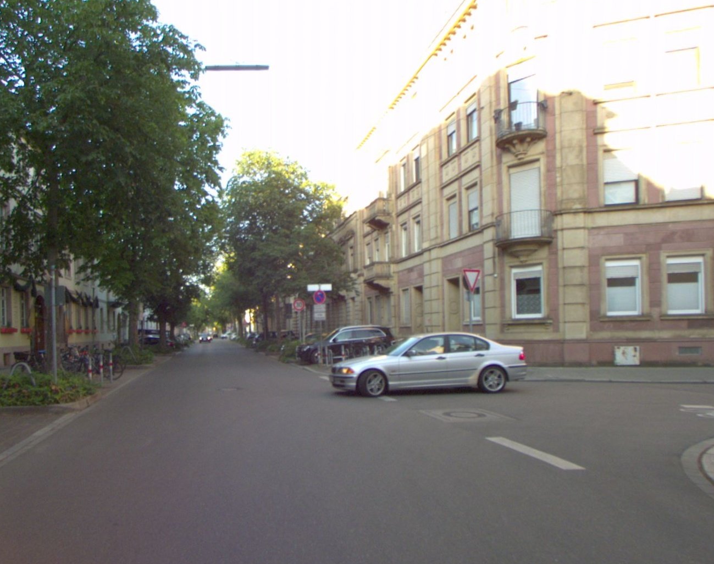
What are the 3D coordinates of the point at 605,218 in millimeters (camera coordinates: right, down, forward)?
(7700, -1910, 18363)

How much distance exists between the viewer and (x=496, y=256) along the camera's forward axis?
19.6 metres

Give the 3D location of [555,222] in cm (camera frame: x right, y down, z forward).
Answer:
(628, -186, 1844)

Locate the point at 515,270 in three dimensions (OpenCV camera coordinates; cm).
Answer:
(527, -29, 1911)

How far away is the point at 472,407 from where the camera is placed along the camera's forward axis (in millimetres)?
10496

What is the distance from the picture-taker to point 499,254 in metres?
19.5

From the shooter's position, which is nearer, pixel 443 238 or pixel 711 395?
pixel 711 395

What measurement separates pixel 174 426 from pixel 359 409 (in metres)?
3.74

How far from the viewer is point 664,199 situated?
59.7 ft

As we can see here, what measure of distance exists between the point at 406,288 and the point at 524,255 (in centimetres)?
1002

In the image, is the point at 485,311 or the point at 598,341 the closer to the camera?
the point at 598,341

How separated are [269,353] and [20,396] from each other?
25.3 metres

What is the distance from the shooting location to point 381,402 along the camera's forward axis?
1104 cm

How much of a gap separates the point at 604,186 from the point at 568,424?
1175cm

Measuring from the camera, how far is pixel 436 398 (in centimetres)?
1177

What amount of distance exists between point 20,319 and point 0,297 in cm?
213

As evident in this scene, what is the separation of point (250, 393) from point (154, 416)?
391cm

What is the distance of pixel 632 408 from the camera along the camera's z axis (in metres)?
10.7

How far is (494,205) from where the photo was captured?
64.8 ft

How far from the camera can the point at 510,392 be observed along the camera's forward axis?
38.2 ft

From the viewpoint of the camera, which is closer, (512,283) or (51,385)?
(51,385)

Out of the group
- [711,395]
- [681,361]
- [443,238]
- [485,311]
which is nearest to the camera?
[711,395]

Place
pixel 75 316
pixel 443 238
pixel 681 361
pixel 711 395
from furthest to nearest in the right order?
pixel 75 316, pixel 443 238, pixel 681 361, pixel 711 395
